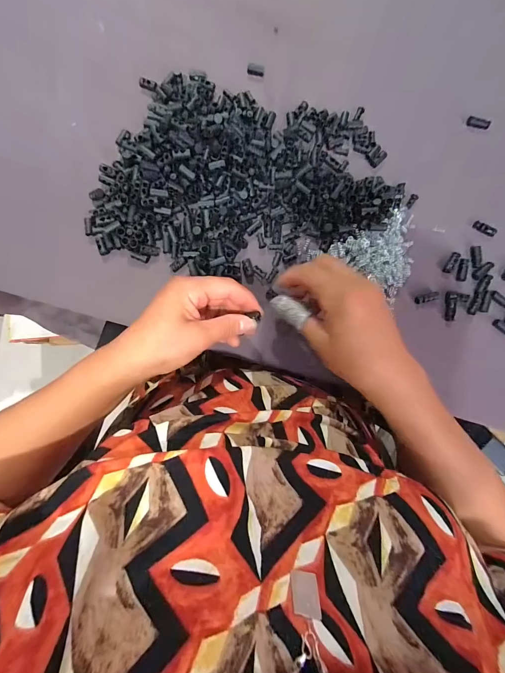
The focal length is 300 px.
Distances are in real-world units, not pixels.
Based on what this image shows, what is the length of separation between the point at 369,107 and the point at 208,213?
0.394 metres

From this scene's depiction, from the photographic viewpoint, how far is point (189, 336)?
0.801 ft

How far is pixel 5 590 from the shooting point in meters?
0.133

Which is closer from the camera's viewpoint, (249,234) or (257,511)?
(257,511)

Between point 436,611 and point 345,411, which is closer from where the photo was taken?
point 436,611

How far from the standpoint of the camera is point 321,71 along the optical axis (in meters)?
0.516

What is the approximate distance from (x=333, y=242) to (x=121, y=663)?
1.159ft

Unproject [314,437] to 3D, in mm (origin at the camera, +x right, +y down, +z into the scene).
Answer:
(53, 87, 260)

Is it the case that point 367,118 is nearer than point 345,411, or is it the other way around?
point 345,411

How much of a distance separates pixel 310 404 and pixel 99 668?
0.217 m

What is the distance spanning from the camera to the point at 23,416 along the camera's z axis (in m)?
0.245

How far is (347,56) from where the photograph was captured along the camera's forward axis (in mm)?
495

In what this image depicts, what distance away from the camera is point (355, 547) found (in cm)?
18.7

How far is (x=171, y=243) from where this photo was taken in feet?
1.048

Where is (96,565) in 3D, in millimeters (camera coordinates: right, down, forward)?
(-77, 112, 142)

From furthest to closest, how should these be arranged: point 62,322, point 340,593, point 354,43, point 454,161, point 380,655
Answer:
point 62,322, point 354,43, point 454,161, point 340,593, point 380,655

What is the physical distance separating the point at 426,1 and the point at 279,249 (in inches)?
17.34

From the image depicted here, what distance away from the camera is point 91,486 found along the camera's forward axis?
0.574 ft

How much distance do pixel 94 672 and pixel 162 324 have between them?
19.0 centimetres

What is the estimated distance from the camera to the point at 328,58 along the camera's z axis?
505 millimetres

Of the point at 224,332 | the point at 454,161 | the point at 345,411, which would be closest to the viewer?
the point at 224,332

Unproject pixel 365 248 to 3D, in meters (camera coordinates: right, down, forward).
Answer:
(0.122, -0.097, 0.329)

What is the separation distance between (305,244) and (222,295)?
136 millimetres
